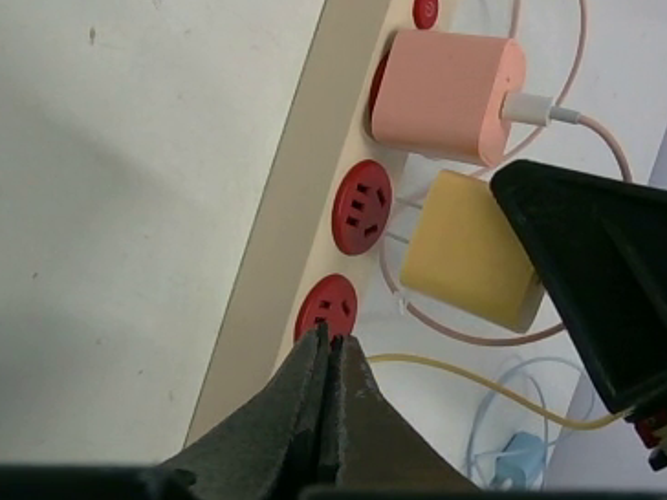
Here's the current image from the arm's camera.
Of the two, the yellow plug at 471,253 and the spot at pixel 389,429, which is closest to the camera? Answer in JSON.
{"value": "spot at pixel 389,429"}

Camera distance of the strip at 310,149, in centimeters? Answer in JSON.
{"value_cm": 26.0}

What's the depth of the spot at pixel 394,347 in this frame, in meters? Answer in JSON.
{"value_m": 0.388}

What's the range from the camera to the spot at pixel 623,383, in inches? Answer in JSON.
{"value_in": 7.3}

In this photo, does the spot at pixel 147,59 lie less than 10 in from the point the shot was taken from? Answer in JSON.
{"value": true}

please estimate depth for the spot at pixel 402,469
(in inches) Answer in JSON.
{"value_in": 3.1}

